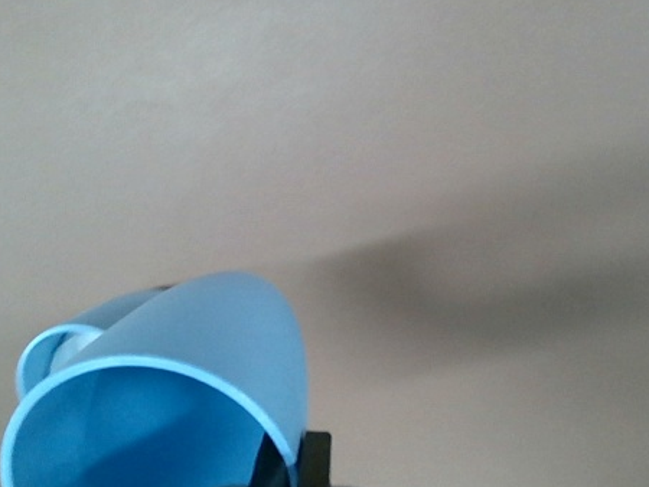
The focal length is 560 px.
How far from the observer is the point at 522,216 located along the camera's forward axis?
0.36 metres

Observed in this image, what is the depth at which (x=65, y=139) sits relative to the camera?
38.5cm

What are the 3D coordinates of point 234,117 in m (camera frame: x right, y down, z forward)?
(-0.058, -0.082, 0.367)

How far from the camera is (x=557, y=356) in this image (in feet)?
1.24

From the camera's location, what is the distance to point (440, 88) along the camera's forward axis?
346mm

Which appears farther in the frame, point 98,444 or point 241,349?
point 98,444

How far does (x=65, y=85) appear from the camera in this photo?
0.38 metres

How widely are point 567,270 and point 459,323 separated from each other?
7.9cm

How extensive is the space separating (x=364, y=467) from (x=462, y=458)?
0.241 ft

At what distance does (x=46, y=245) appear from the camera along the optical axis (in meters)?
0.41

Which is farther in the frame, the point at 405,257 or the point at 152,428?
the point at 405,257

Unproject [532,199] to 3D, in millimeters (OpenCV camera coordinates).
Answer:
(133, -28, 354)

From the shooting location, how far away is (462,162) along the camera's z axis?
0.35 meters

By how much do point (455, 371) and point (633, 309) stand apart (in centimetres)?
12.5

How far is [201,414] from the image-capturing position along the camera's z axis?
0.23 m

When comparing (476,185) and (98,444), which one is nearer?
(98,444)

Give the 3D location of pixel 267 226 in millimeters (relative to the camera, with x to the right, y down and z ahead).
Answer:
(-38, -11, 381)

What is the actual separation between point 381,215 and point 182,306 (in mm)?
219

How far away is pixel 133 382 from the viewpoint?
0.21m

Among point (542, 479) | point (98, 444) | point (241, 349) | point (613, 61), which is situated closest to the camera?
point (241, 349)

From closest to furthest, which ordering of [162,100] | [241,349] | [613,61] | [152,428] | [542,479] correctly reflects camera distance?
[241,349] < [152,428] < [613,61] < [162,100] < [542,479]

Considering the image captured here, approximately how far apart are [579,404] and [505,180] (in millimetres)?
168

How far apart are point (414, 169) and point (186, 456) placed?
22.8cm
